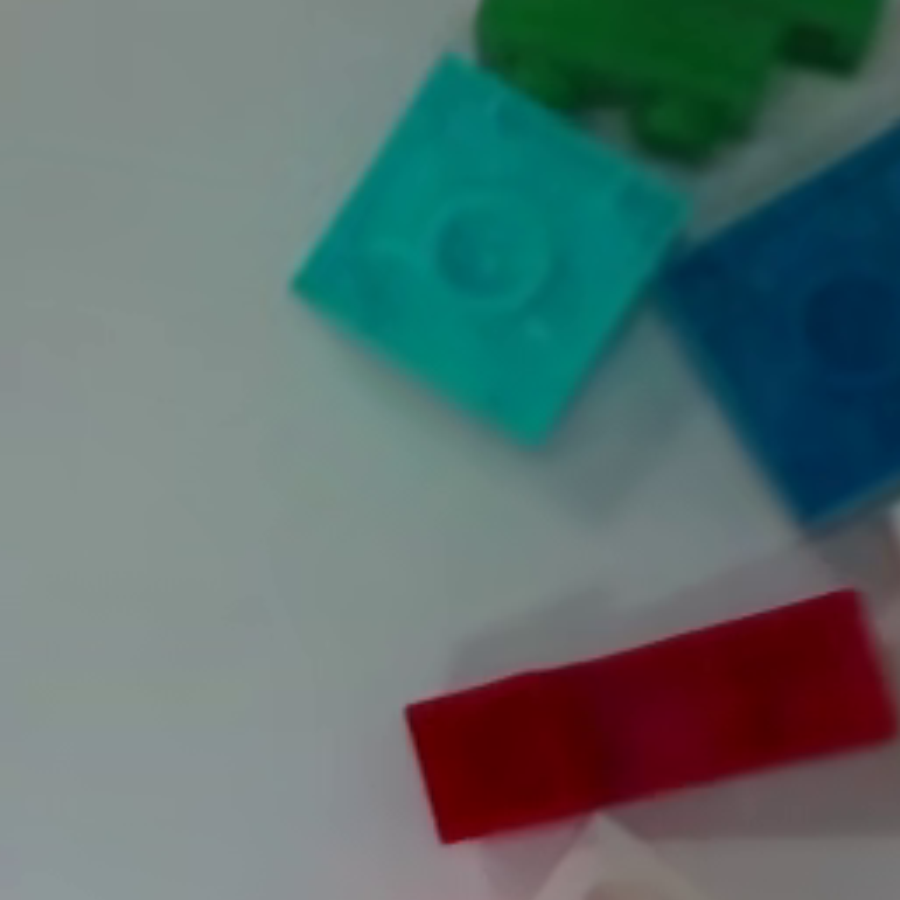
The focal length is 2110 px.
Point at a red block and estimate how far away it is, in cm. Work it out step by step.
Position in the image: (779, 688)
Edge pixels: (424, 781), (878, 662)
Size in pixels = sqrt((878 - 424)**2 + (781 - 662)**2) = 469 px
Actual size ~ 4.8 cm
Depth = focal length * actual size / size in pixels = 2110 * 4.8 / 469 = 21.6 cm
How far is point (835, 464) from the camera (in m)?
0.22
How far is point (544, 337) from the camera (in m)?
0.23
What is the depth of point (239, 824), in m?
0.23
